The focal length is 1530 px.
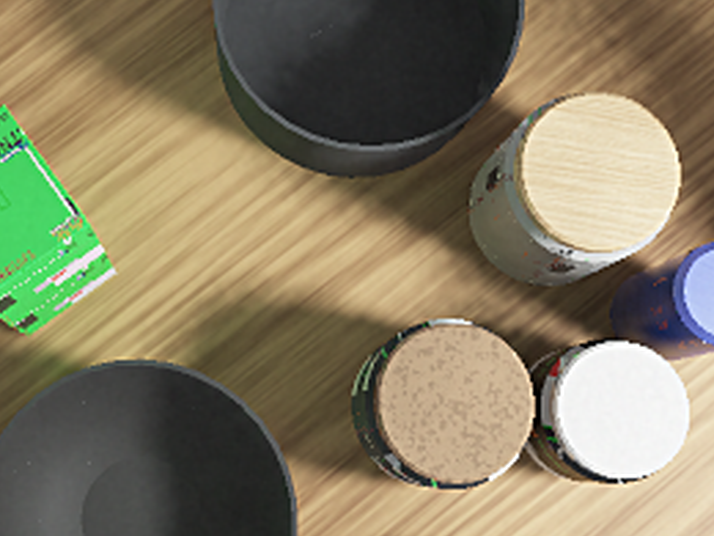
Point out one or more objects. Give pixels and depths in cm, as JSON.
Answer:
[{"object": "jar", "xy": [605, 413], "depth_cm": 81.4}, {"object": "box", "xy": [6, 224], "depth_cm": 69.9}]

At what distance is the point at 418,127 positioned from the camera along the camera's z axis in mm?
919

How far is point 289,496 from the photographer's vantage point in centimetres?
82.1

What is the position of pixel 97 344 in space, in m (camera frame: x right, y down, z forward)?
(-0.151, 0.045, 0.890)

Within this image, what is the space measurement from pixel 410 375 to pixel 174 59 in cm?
25.4

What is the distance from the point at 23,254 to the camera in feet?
2.291

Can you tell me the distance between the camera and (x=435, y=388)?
79.8 cm

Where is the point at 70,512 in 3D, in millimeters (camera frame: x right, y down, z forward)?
(-162, 138, 872)

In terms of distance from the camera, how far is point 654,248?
36.50 inches

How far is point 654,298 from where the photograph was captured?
0.824 m

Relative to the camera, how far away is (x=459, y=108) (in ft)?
3.027

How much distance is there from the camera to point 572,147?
786 millimetres
